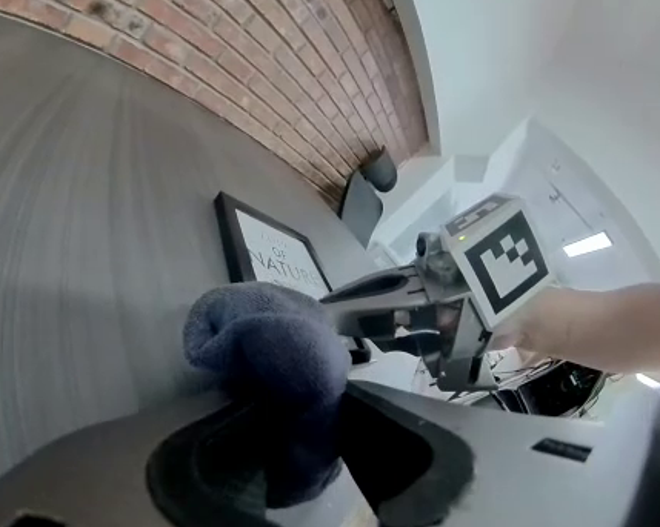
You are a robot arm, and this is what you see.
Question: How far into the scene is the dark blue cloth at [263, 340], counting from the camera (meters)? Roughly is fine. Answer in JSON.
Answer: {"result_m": 0.09}

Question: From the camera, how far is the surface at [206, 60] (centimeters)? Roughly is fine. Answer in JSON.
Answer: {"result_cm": 44}

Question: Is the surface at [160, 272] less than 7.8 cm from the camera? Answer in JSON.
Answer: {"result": false}

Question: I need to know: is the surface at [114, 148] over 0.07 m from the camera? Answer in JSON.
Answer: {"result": true}

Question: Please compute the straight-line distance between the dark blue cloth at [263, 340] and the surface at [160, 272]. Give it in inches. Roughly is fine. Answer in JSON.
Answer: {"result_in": 3}

